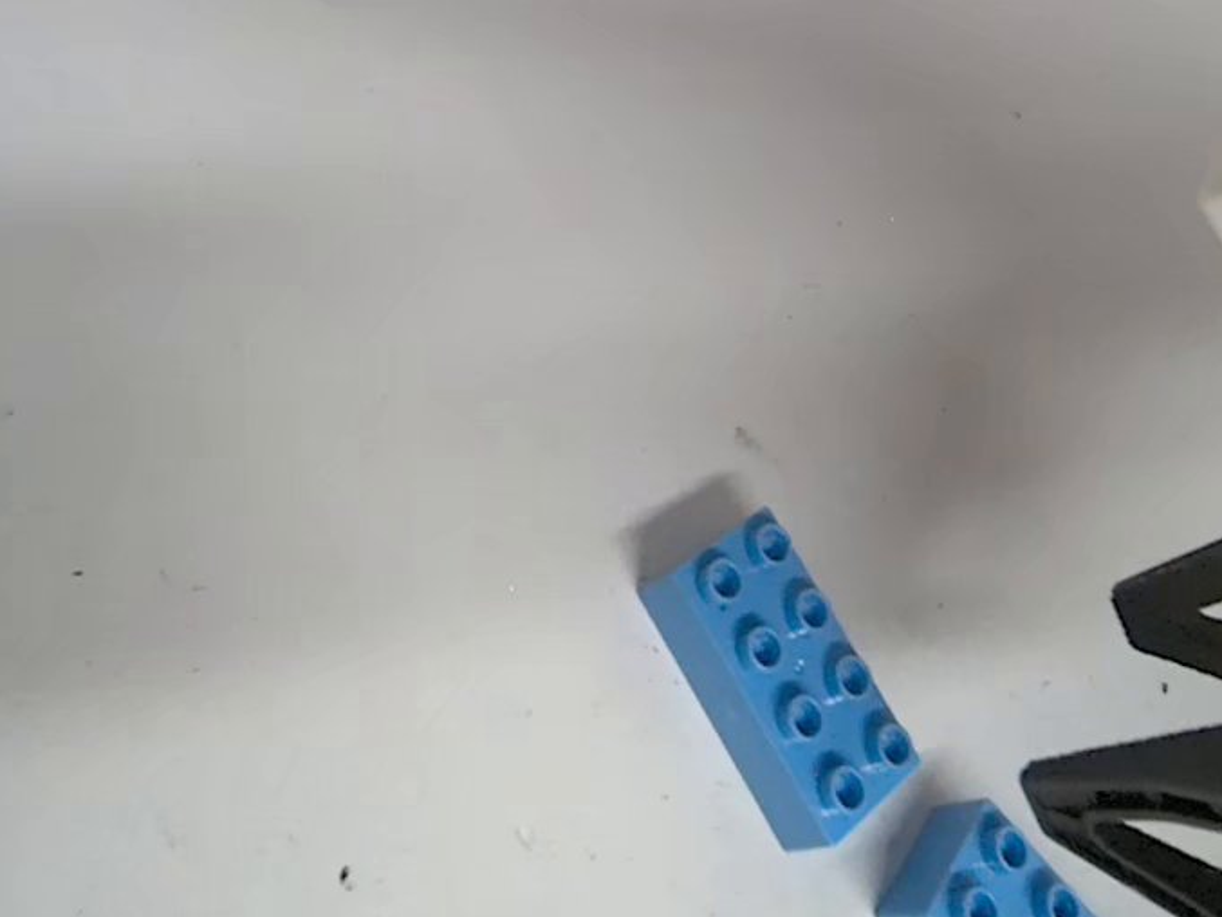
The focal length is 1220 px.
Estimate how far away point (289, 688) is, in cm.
24.7
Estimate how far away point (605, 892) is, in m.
0.254
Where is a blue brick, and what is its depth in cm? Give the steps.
Position in the image: (742, 618)
Edges: (714, 726), (851, 646)
Size in pixels = sqrt((851 - 714)**2 + (726 - 646)**2) = 159 px
Actual size ~ 3.4 cm
Depth = focal length * actual size / size in pixels = 1220 * 3.4 / 159 = 26.1 cm
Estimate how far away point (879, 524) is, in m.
0.316
